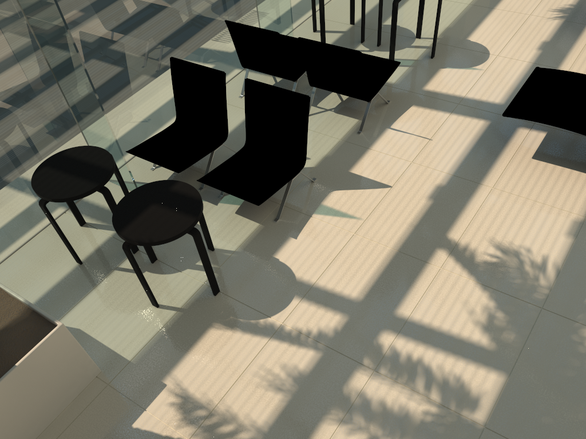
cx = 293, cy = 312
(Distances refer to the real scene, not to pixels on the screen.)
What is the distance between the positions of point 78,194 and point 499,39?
5.41 m

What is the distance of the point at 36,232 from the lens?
4825 mm

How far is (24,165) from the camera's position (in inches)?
175

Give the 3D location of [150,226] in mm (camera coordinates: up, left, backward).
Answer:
(621, 1031, -3617)

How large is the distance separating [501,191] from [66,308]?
4.02 metres

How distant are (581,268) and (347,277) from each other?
1861mm

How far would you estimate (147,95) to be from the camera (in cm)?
526

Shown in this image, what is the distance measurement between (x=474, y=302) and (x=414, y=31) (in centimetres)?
445

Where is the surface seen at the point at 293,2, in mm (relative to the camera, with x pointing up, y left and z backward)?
(4101, -11, -6600)

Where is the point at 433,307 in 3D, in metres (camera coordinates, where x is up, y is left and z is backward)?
(0.03, -1.10, -3.91)

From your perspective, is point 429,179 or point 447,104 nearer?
point 429,179

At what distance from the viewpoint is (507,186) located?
182 inches

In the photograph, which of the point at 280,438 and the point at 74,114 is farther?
the point at 74,114

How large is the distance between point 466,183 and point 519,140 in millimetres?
869

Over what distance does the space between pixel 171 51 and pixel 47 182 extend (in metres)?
2.22

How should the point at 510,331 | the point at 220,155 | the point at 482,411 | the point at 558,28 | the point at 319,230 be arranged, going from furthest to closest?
the point at 558,28
the point at 220,155
the point at 319,230
the point at 510,331
the point at 482,411

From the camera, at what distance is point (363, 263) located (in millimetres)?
4243

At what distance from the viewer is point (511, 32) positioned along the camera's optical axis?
6259 mm

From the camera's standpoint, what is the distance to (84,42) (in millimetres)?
4440

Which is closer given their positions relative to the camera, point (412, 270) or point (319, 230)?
point (412, 270)

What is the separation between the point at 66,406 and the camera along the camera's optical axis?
3.67 metres

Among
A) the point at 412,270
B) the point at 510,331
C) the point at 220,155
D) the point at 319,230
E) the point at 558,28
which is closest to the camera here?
the point at 510,331

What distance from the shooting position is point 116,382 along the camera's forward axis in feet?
12.4
